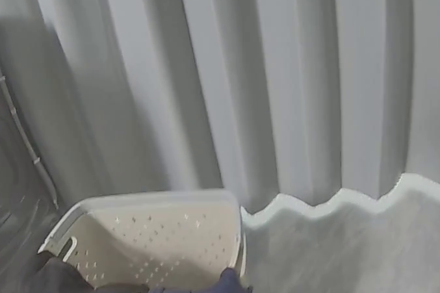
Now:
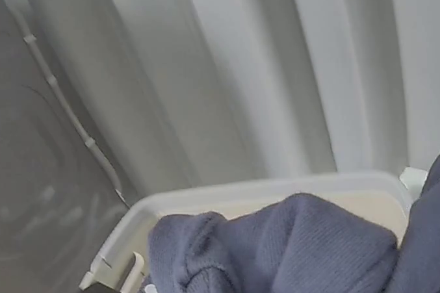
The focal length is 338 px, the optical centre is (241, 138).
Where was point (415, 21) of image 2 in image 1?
[277, 91]
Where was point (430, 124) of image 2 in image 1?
[289, 163]
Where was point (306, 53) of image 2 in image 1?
[202, 107]
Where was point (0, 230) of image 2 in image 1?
out of view
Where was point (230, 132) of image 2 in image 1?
[144, 160]
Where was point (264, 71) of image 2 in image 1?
[170, 119]
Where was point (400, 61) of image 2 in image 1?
[267, 117]
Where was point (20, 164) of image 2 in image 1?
out of view
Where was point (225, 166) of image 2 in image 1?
[139, 187]
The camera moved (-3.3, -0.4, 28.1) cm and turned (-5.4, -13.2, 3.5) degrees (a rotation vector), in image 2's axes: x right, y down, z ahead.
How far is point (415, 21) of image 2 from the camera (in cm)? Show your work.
Match in image 1: (277, 91)
Lens distortion: too large to triangulate
Depth by eye ≈ 57.2 cm
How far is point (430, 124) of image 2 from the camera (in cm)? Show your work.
Match in image 1: (289, 163)
Lens distortion: too large to triangulate
Depth by eye ≈ 66.9 cm
